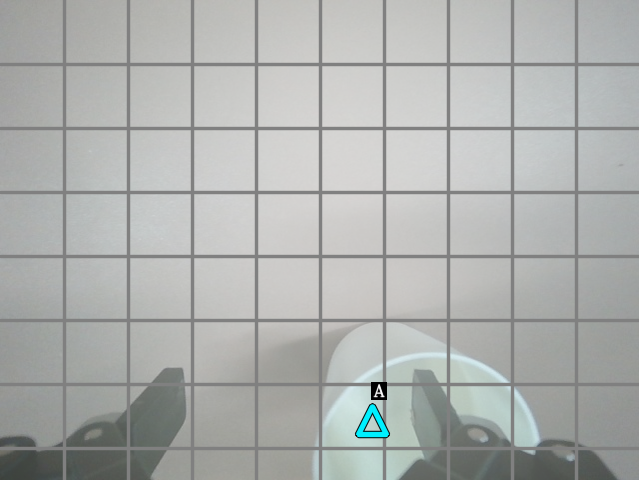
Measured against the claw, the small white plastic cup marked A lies right.
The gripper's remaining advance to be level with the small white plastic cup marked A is 4 centimetres.
